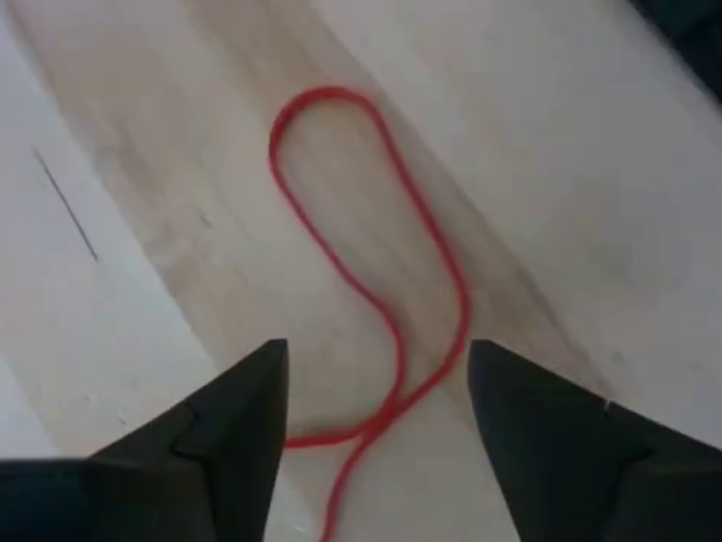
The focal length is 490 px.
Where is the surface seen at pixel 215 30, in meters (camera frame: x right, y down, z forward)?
(-0.039, -0.065, 0.129)

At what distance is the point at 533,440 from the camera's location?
79mm

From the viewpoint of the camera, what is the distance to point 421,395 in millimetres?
119

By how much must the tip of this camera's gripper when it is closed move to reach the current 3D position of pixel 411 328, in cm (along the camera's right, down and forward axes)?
(0.8, -0.6, 1.1)

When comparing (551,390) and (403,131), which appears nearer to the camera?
(551,390)

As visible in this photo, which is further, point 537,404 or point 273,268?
point 273,268

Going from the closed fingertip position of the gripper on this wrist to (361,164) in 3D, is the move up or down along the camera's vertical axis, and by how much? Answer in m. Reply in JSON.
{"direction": "up", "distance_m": 0.047}

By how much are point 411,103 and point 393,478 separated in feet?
0.31

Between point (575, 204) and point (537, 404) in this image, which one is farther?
point (575, 204)

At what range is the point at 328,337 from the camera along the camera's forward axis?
0.396 ft

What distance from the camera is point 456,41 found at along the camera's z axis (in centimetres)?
12.8

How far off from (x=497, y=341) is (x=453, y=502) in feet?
0.13

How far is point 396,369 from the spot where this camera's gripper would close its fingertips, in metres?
0.01

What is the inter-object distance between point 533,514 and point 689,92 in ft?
0.36

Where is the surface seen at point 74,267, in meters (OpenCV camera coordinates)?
(-0.075, -0.001, 0.123)

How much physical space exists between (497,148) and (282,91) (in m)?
0.06

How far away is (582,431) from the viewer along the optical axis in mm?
67

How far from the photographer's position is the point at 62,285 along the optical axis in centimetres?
12.3

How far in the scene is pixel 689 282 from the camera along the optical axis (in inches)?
4.76

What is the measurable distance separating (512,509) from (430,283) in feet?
0.17

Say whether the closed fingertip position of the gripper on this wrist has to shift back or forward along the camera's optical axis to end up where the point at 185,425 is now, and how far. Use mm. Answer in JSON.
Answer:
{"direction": "back", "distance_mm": 45}

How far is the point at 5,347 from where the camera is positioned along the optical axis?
12.1cm

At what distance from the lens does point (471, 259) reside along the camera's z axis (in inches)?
4.81

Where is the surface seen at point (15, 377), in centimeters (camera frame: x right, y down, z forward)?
(-9.0, 2.7, 12.0)

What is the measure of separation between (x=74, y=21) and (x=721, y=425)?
195mm
